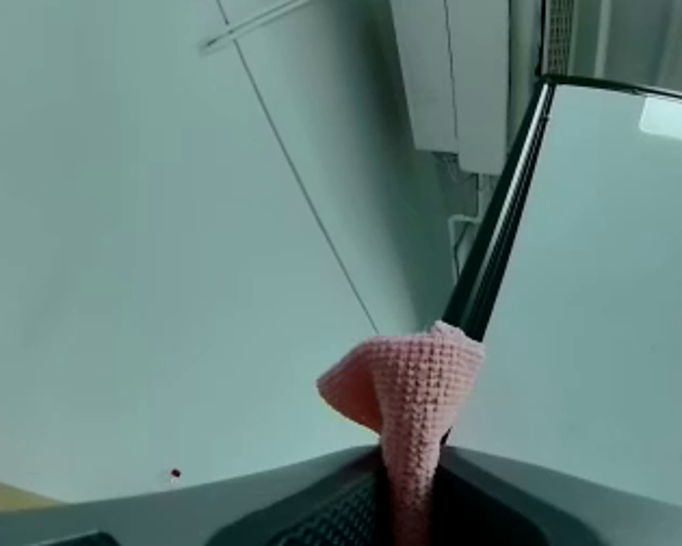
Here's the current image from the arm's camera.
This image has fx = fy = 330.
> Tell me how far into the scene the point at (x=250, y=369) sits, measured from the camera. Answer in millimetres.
About 1341 millimetres.
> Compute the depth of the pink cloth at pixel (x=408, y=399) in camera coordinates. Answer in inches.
It's roughly 3.4 inches from the lens.
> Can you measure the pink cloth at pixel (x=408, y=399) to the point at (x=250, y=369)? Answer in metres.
Looks like 1.364 metres.
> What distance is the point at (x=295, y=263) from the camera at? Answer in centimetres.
Roughly 145.9 centimetres from the viewpoint.
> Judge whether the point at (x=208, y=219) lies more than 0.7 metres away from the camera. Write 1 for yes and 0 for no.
1
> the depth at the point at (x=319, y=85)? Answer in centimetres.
134.1 centimetres, roughly.
